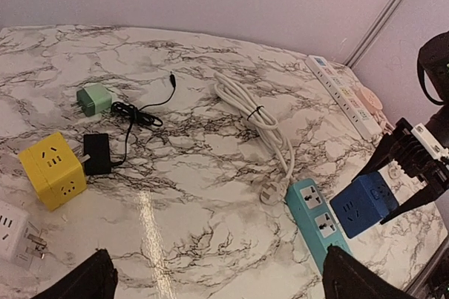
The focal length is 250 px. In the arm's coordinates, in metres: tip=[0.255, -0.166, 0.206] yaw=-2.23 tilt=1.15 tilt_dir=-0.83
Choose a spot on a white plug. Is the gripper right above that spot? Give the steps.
White plug: pixel (6, 230)
Going straight down, the gripper lands at: (157, 290)
Offset right in the picture ≈ -0.163 m
Offset up in the picture ≈ 0.021 m
Picture right, in the arm's axes = (cos(yaw), sin(yaw)) = (cos(-2.23), sin(-2.23)) = (-0.612, -0.790)
Picture up, in the arm's axes = (-sin(yaw), cos(yaw)) = (0.790, -0.612)
Move = offset right × picture right + offset up × picture up = -0.163 × (-0.612, -0.790) + 0.021 × (0.790, -0.612) = (0.116, 0.116) m
Target = tip + move = (0.255, -0.166) + (0.116, 0.116) = (0.371, -0.050) m
Length of the move = √(0.116² + 0.116²) = 0.164 m
Lined up (within 0.02 m)? 0.164 ≥ 0.02, so no
